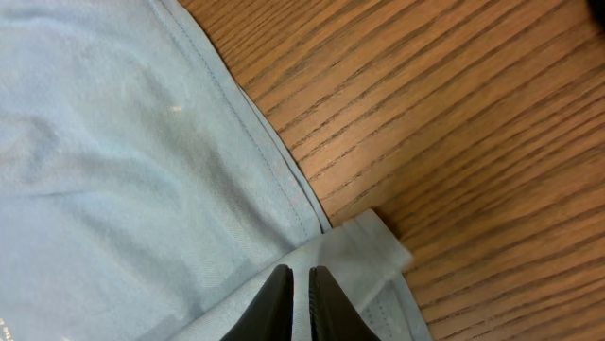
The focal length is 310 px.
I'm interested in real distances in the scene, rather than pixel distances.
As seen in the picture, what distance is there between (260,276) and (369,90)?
11.2 centimetres

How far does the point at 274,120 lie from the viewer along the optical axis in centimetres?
16.3

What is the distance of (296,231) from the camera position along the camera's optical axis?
0.526 ft

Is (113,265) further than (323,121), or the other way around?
(113,265)

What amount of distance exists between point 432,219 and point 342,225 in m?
0.043

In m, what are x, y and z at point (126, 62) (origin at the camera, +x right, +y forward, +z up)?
(-0.105, 0.184, 0.065)

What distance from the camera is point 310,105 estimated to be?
158mm

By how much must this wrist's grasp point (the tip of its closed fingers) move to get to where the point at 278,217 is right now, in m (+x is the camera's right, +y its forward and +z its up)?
(-0.011, 0.068, 0.009)

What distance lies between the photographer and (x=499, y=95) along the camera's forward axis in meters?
0.138

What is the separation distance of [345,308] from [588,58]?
0.499ft

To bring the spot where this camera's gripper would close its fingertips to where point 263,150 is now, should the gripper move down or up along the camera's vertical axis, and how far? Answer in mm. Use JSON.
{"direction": "up", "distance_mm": 45}

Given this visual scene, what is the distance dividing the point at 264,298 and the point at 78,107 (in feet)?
0.633

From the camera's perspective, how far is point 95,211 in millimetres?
190

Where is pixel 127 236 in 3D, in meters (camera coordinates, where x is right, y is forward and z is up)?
(-0.105, 0.185, -0.041)

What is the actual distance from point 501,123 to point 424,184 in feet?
0.141

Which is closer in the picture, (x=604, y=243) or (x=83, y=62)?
(x=604, y=243)

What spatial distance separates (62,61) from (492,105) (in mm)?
250

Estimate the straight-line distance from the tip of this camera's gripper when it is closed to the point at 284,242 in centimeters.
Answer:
6.8

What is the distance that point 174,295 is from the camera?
0.582 feet

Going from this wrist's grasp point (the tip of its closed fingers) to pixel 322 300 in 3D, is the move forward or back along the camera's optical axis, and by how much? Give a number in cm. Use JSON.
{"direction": "back", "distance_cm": 2.6}

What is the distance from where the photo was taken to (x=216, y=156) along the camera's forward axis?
0.171 metres

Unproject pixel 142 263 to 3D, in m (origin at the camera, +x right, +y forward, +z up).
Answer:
(-0.094, 0.182, -0.057)

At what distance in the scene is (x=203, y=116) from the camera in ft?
0.565

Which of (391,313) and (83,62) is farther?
(83,62)

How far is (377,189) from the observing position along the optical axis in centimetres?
15.1
